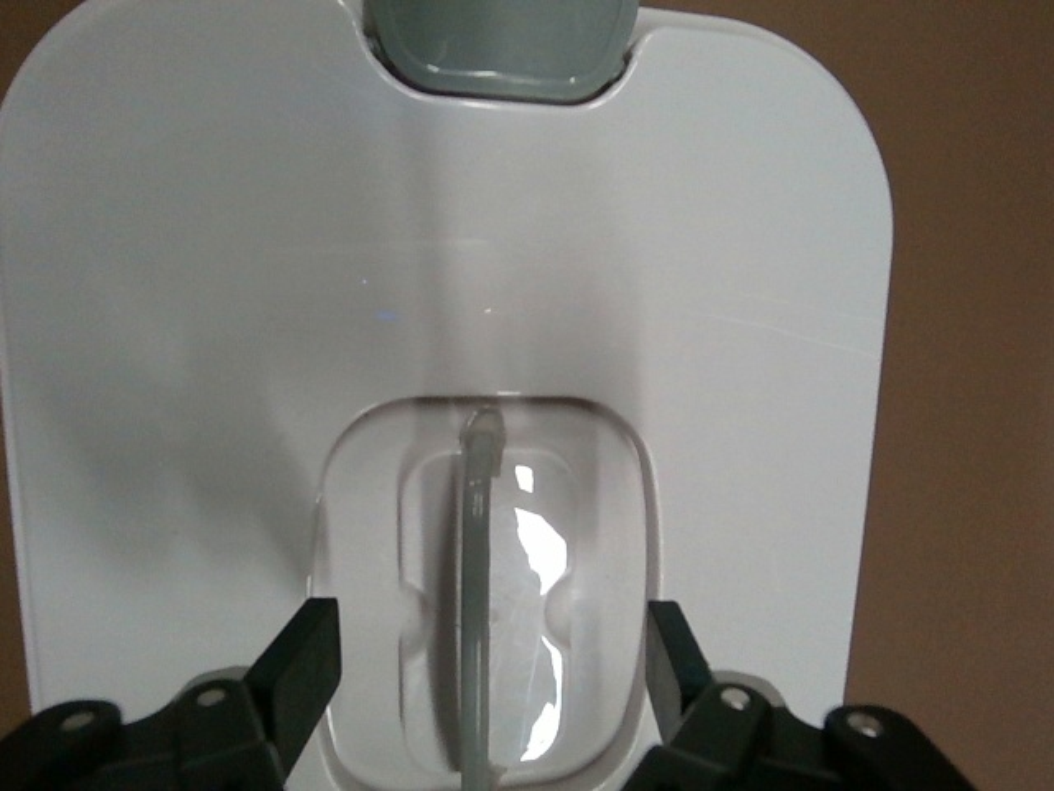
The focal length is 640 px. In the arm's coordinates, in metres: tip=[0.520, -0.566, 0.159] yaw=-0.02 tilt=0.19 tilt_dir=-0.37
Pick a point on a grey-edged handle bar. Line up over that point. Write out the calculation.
Grey-edged handle bar: at (480, 529)
Where the gripper would land: (487, 624)
Error right in the image ≈ -0.002 m
Error up in the image ≈ 0.027 m
Image right, in the arm's axes = (cos(yaw), sin(yaw)) = (cos(-0.02), sin(-0.02)) = (1.000, -0.020)
Image up, in the arm's axes = (-sin(yaw), cos(yaw)) = (0.020, 1.000)
Move = error right × image right + error up × image up = -0.002 × (1.000, -0.020) + 0.027 × (0.020, 1.000) = (-0.001, 0.027) m
New position = tip + move = (0.520, -0.566) + (-0.001, 0.027) = (0.519, -0.539) m
Length of the move = √((-0.001)² + 0.027²) = 0.027 m
Lined up before moving (within 0.02 m)? 0.027 ≥ 0.02, so no
